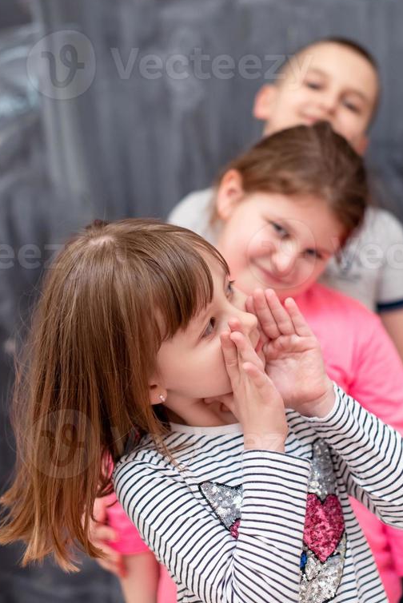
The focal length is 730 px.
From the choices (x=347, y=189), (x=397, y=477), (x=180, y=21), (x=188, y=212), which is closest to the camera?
(x=397, y=477)

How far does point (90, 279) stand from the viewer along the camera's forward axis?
0.81 meters

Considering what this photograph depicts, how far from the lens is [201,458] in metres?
0.85

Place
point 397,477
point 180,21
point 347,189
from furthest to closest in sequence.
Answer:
point 180,21 > point 347,189 > point 397,477

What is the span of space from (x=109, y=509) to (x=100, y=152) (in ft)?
2.74

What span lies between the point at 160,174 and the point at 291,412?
0.87 m

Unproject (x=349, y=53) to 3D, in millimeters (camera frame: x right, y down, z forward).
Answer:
(284, -479, 1381)

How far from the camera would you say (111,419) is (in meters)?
0.86

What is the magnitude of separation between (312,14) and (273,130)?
36 centimetres

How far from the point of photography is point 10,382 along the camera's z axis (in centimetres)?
166

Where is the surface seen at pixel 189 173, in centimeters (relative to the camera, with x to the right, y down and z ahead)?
(-3, -29, 163)

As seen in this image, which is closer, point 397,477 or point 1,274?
point 397,477

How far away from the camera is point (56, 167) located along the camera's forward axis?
165 centimetres

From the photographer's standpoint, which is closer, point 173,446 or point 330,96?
point 173,446

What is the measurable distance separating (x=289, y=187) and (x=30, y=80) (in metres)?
0.85

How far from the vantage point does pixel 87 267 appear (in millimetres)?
819

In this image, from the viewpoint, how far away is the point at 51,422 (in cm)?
87

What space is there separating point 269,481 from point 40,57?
1221mm

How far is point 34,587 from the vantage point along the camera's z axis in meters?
1.68

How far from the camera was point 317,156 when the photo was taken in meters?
1.10

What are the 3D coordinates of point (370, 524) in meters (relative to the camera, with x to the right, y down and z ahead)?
(0.25, 0.33, 1.09)

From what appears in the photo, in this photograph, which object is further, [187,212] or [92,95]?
[92,95]

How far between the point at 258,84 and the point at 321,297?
2.19 ft
